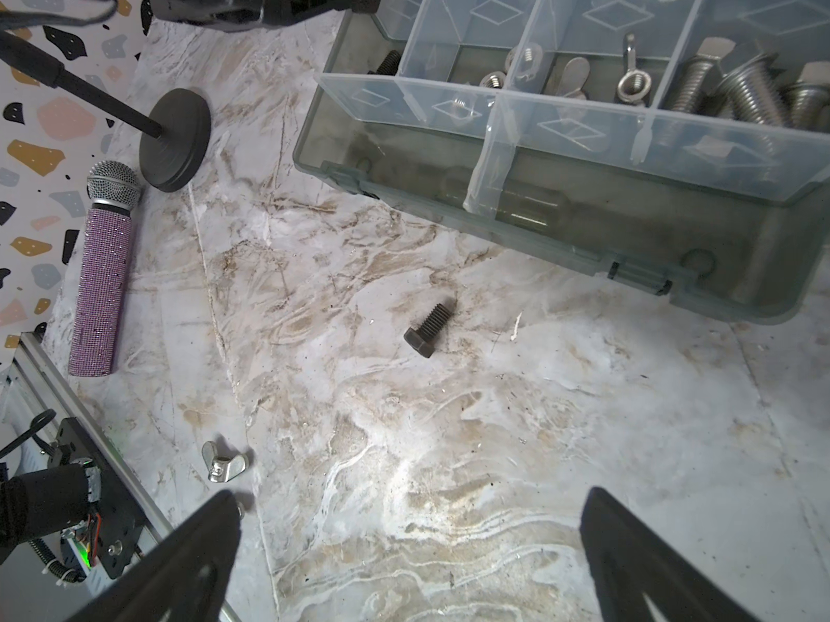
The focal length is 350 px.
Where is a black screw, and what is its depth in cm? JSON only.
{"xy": [420, 338], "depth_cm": 23.3}
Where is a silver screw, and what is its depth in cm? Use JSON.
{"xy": [811, 92], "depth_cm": 16.2}
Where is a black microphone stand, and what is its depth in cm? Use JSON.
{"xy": [174, 128], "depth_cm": 39.6}
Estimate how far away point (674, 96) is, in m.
0.190
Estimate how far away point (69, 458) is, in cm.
42.3
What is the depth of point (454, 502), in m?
0.231
